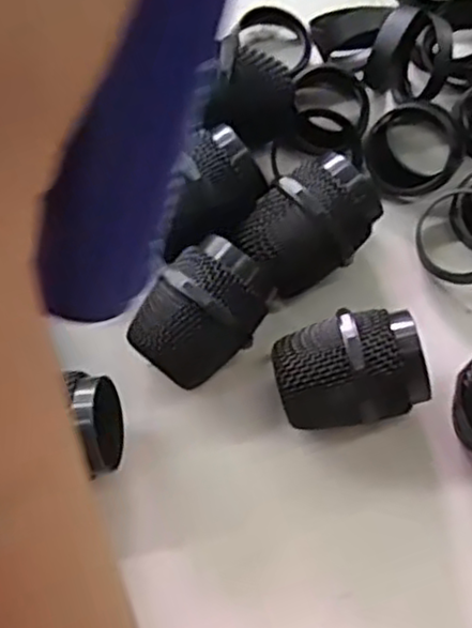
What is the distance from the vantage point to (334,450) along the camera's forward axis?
32.4 cm

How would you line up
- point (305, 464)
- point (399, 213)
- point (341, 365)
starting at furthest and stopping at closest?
point (399, 213)
point (305, 464)
point (341, 365)

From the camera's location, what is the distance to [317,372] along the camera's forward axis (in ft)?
0.976

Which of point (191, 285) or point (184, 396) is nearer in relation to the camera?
point (191, 285)

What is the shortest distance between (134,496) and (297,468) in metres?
0.071

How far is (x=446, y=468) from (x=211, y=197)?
0.153m

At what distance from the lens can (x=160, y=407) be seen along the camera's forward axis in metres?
0.331

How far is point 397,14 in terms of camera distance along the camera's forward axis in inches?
14.44

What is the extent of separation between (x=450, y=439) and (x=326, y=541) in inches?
2.73

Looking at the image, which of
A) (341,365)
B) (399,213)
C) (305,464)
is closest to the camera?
(341,365)

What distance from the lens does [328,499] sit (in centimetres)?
31.8

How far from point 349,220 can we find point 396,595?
6.12 inches

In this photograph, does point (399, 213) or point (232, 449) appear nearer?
point (232, 449)

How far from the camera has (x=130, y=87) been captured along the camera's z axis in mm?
129

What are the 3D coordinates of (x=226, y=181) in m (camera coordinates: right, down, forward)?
(-0.004, -0.057, 0.324)

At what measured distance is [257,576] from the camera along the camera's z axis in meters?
0.309

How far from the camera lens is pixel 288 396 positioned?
0.303 meters

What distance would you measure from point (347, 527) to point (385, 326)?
3.42 inches

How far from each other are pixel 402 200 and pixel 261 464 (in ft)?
0.489

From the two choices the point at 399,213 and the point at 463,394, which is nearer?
the point at 463,394

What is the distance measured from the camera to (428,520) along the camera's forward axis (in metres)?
0.315

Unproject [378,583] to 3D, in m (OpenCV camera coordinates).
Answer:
(0.058, 0.110, 0.308)

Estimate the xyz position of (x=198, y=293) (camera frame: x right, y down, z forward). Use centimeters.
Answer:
(-1.5, -0.8, 29.9)
